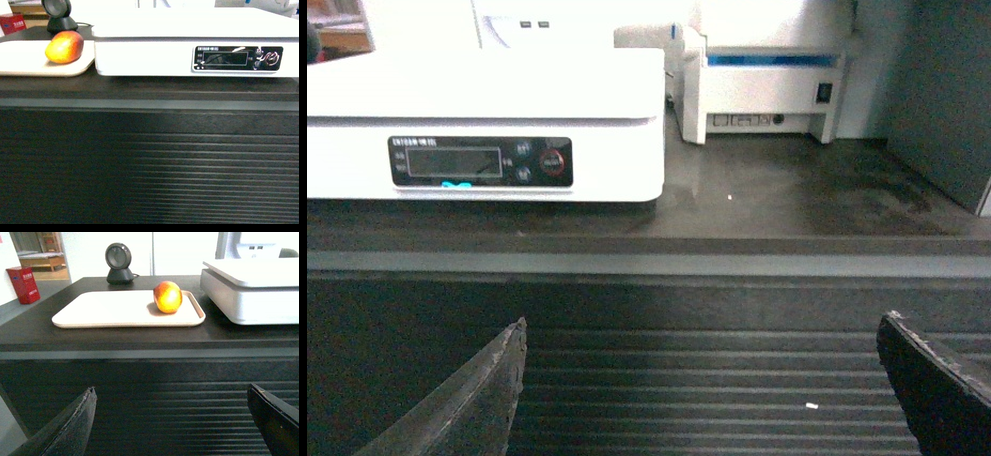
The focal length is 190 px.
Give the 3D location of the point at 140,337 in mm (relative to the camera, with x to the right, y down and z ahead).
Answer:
(-23, -19, 324)

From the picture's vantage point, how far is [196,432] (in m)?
0.41

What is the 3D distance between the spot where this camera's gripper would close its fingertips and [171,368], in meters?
0.23

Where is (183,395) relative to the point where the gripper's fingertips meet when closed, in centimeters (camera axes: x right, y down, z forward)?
(4.6, 6.6, 25.6)

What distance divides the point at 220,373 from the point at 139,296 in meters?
0.31

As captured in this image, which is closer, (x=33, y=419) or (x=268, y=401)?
(x=268, y=401)

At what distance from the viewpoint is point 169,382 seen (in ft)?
1.13

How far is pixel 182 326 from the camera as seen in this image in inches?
14.00

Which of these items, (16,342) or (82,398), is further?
(16,342)

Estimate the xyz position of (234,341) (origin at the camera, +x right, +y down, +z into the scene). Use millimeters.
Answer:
(131, -12, 306)

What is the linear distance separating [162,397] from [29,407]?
0.27m

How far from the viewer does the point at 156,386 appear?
347 millimetres

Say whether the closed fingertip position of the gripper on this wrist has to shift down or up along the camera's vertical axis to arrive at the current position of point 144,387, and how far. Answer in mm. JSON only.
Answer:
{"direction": "down", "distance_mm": 50}

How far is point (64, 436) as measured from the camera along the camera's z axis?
68 millimetres

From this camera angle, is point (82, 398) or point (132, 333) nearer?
point (82, 398)

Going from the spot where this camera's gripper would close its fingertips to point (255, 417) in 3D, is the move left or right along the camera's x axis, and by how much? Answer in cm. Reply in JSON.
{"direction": "right", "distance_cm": 3.8}

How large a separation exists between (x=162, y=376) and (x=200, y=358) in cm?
7.3

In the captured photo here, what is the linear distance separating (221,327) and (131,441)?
31.1 centimetres

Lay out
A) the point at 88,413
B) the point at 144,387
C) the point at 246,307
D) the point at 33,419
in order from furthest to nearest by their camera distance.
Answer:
the point at 33,419 → the point at 144,387 → the point at 246,307 → the point at 88,413

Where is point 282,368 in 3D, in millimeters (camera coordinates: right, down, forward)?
(226, 35, 330)

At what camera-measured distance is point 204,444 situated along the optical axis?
16.68 inches

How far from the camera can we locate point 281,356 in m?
0.32

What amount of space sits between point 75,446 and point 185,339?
10.45 inches

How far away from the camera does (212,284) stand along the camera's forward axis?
426mm

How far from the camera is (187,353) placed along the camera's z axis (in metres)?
0.32

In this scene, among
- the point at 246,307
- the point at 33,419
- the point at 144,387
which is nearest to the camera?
the point at 246,307

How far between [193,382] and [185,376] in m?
0.02
